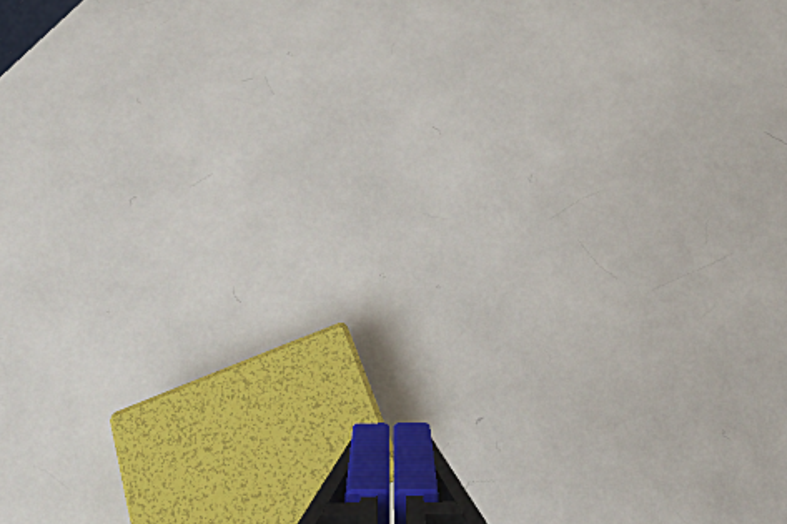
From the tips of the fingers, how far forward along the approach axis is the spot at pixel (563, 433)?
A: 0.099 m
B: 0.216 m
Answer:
A: 0.099 m
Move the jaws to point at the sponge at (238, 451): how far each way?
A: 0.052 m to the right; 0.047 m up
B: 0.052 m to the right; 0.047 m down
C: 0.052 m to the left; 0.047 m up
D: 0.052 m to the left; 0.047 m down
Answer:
D: 0.052 m to the left; 0.047 m down
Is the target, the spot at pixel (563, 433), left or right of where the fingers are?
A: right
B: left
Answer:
A: right
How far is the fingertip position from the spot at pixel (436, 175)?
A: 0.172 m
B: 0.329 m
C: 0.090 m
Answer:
A: 0.172 m
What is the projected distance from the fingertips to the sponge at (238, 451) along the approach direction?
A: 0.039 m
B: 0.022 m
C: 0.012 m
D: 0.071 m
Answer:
D: 0.071 m
